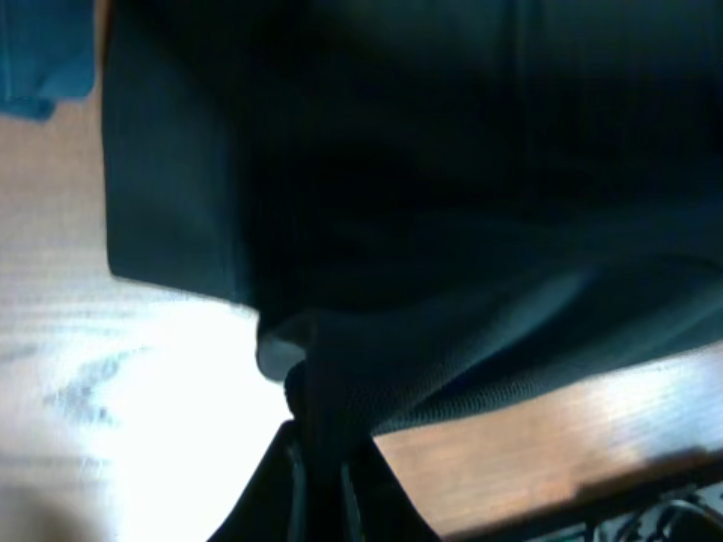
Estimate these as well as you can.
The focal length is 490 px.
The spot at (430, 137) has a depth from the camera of 30.8 centimeters.
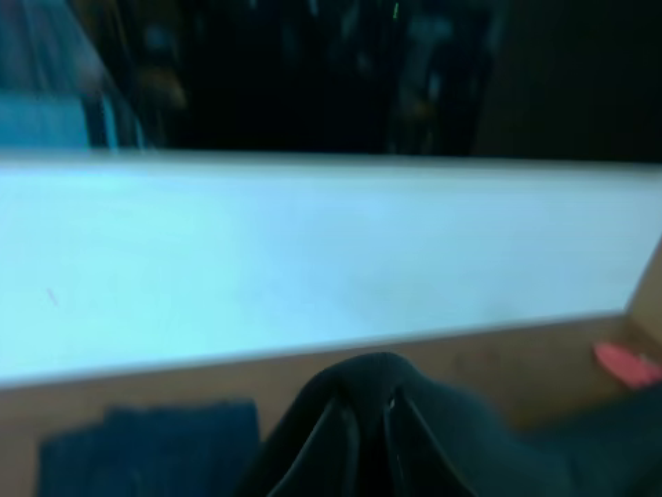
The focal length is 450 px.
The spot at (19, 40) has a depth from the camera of 60.4 centimeters.
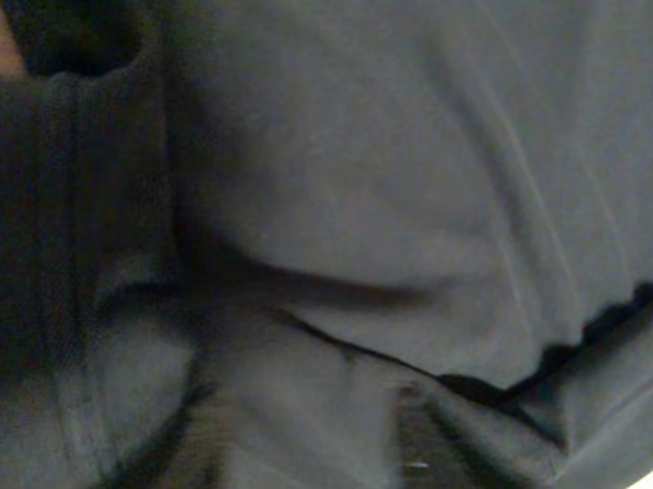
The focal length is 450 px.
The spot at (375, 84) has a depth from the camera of 17.9 centimeters.
